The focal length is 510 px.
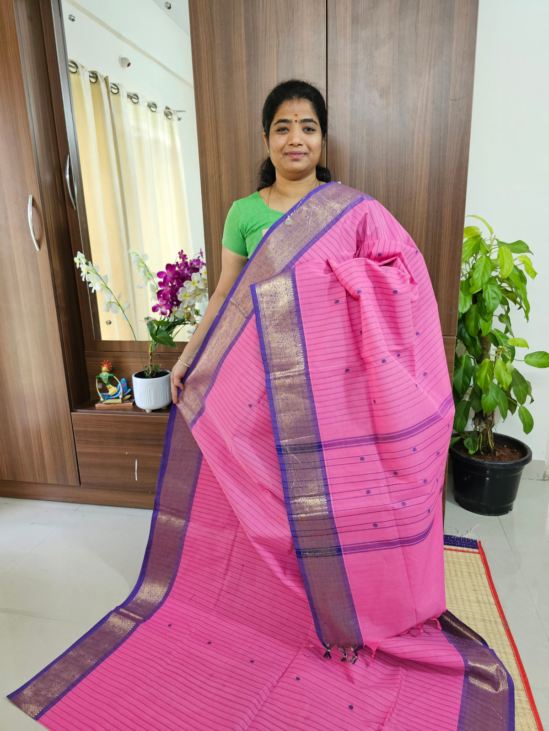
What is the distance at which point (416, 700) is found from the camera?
3.77 feet

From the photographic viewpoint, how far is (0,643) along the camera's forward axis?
145 centimetres

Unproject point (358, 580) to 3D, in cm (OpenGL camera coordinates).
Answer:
(20, -51, -118)

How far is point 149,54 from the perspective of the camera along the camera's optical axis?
186 cm

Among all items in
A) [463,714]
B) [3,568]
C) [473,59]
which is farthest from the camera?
[3,568]

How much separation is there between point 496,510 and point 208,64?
6.42 ft

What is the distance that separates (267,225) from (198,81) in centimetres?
61

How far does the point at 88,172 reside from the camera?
2.04m

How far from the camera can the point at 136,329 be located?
2.14m

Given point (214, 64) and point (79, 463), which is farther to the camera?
point (79, 463)

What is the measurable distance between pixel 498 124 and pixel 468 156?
67 cm

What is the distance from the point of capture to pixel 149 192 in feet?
6.54

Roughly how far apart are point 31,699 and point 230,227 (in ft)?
4.35

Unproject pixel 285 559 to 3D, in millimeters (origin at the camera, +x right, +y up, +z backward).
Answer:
(27, -491, -1275)

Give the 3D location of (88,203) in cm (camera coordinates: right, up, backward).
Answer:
(-76, 66, -206)

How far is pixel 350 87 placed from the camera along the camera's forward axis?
1537 mm

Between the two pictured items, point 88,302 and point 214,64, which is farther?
point 88,302

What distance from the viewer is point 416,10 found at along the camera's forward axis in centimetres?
145

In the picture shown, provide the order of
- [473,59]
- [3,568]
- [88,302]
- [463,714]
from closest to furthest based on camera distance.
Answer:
1. [463,714]
2. [473,59]
3. [3,568]
4. [88,302]

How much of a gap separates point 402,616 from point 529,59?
2.02 meters

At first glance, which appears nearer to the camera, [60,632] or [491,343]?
[60,632]

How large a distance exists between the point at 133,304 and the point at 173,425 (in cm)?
77

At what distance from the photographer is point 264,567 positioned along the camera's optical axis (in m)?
1.40
